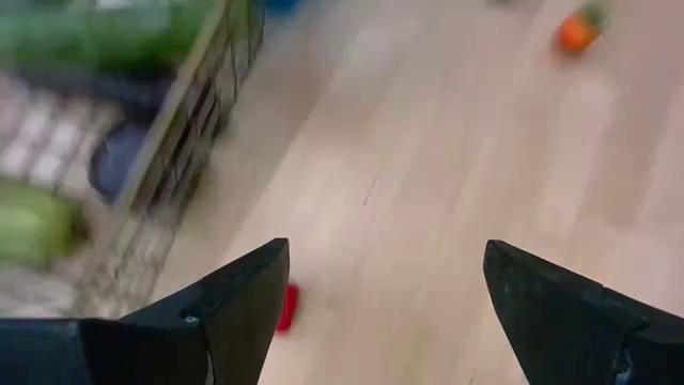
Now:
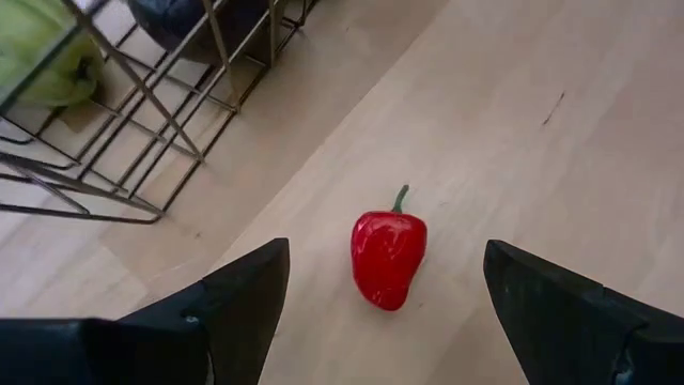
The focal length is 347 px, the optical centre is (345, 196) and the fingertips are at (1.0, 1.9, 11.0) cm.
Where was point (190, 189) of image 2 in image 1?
[158, 288]
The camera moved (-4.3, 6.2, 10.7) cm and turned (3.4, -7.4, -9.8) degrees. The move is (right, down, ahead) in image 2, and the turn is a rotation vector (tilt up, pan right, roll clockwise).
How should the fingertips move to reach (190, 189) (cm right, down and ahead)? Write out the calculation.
Match in image 1: (158, 288)
Lens distortion: small
With the camera's turn undone = (158, 288) rotated by (-3.4, 7.4, 9.8) degrees = (196, 276)
Shift in y = 276 - 189 = 87 px
Pixels from centre = 276 - 196 = 80 px
Depth = (focal length × move down - pixels from centre × move ahead) / shift = (347 × 6.2 - 80 × 10.7) / 87 = (2151.4 - 856) / 87 = 1295.4 / 87 = 14.9 cm
Right of the camera = (x - centre x) × depth / focal length = (190 - 345) × 14.9 / 347 = -6.7 cm
Down from the camera = (y - centre y) × depth / focal length = (189 - 196) × 14.9 / 347 = -0.3 cm
Offset = (right, down, depth) - fingertips = (-6.7, -0.3, 14.9) - (1.0, 1.9, 11.0) = (-7.7, -2.2, 3.9) cm
Between the fingers? no
